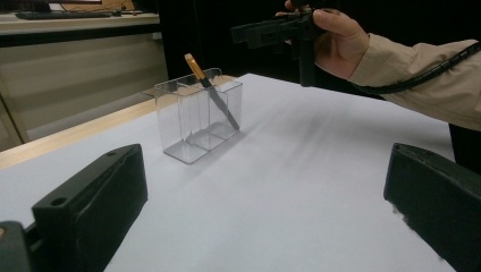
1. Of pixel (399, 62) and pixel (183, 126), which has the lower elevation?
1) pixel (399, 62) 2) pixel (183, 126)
2
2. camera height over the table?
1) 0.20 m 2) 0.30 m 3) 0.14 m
1
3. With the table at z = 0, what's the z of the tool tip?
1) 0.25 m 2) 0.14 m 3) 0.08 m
2
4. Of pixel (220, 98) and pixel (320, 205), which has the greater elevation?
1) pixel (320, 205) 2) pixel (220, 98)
2
